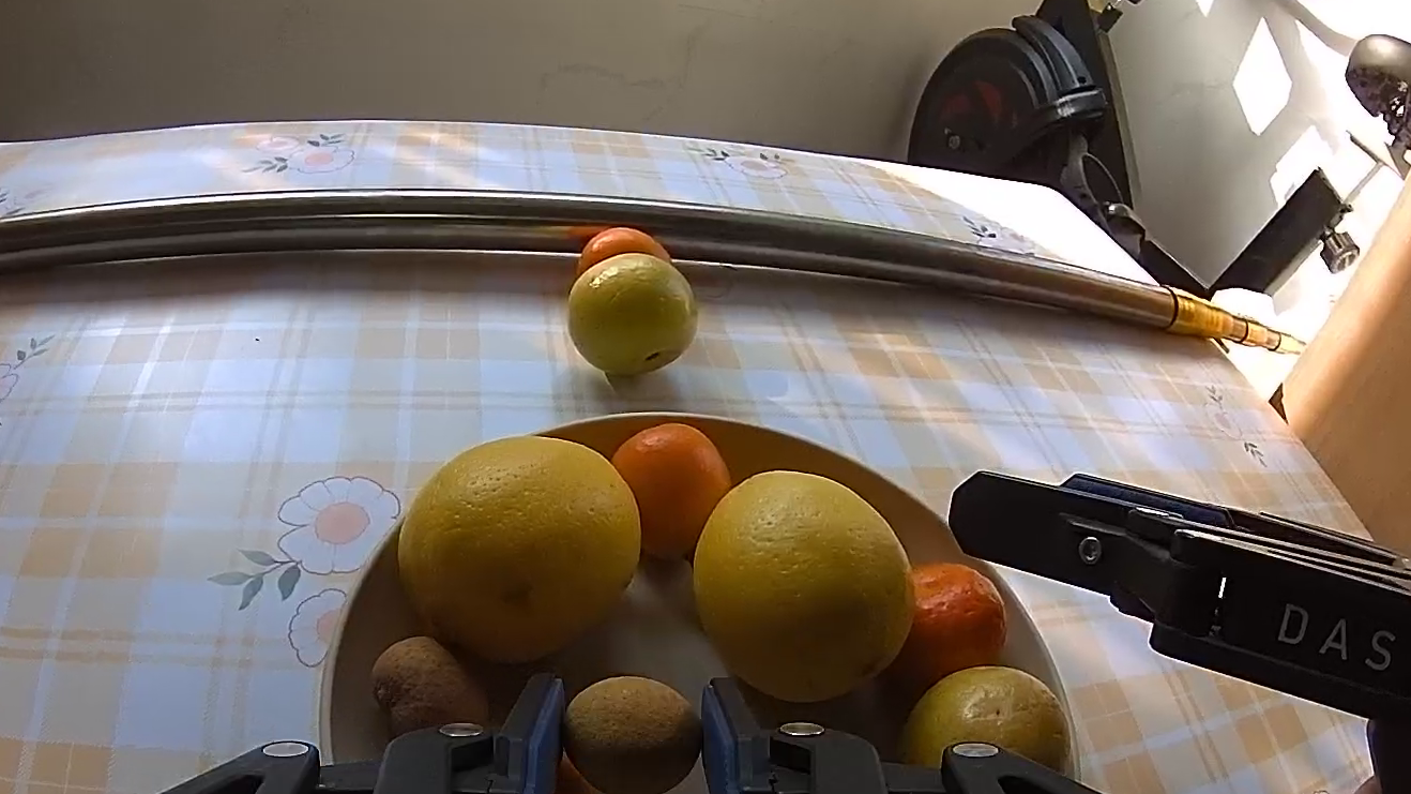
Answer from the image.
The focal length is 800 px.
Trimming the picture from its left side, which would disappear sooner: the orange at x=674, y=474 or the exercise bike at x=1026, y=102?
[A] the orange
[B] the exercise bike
A
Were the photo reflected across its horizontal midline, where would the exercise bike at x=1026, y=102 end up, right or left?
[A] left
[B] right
B
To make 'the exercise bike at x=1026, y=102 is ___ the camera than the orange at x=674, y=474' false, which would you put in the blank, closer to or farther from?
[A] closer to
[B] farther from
A
